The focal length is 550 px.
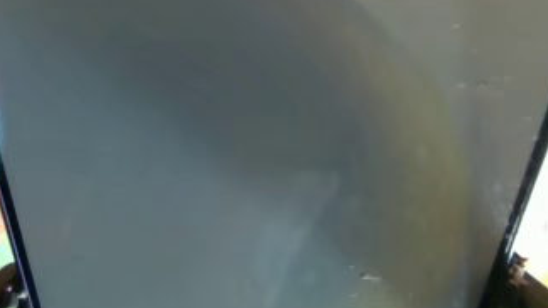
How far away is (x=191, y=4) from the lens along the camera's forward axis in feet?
0.205

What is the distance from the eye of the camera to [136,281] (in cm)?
8.7

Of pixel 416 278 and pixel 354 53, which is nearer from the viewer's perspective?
pixel 354 53

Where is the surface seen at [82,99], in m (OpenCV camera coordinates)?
(-0.025, -0.007, 0.069)

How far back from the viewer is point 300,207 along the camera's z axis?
80mm

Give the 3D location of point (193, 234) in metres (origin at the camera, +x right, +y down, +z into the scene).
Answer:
(-0.012, 0.012, 0.082)

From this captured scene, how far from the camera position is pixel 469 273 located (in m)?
0.089

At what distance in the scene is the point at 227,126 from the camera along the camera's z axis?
0.072 meters

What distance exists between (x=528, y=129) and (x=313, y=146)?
0.092 feet

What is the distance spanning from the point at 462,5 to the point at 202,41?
0.031m

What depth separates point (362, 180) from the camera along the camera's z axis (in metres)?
0.078

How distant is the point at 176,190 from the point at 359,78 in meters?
0.029

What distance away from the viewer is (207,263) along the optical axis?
0.085 m

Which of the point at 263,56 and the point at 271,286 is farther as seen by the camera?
the point at 271,286

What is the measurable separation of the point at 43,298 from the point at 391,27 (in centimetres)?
6.7

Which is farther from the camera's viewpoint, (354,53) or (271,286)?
(271,286)

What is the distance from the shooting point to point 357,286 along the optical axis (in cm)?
8.9

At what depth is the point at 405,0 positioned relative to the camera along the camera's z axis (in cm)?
6.4

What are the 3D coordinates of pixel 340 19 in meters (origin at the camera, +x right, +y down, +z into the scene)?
(0.008, -0.016, 0.065)
